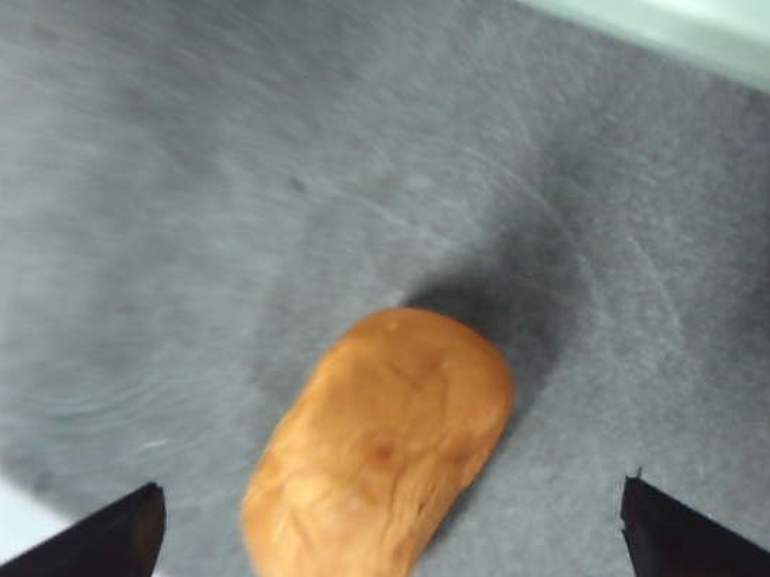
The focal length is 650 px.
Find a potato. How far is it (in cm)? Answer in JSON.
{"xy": [379, 461], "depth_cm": 15.2}
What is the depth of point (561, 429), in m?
0.187
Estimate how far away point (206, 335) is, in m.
0.215
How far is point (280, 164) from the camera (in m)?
0.203
